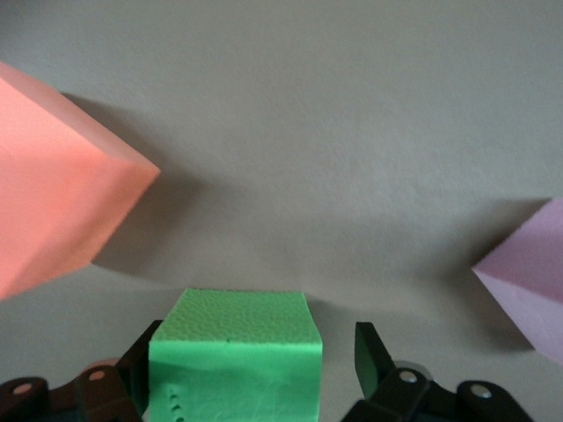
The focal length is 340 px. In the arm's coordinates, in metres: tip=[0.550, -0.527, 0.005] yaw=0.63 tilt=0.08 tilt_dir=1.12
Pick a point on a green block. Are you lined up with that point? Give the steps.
Green block: at (236, 362)
Going straight down, the gripper lands at: (262, 343)
Gap right in the picture ≈ -0.009 m
Gap up in the picture ≈ 0.014 m (as if seen from straight overhead; perspective puts the point's pixel below the landing spot)
Picture right, in the arm's axes = (cos(yaw), sin(yaw)) = (cos(0.63), sin(0.63)) = (0.808, 0.589)
Picture up, in the arm's axes = (-sin(yaw), cos(yaw)) = (-0.589, 0.808)
Move = gap right × picture right + gap up × picture up = -0.009 × (0.808, 0.589) + 0.014 × (-0.589, 0.808) = (-0.016, 0.006) m
New position = tip + move = (0.550, -0.527) + (-0.016, 0.006) = (0.534, -0.521) m
Length of the move = √((-0.016)² + 0.006²) = 0.017 m
Lined up (within 0.02 m)? 0.017 < 0.02, so yes
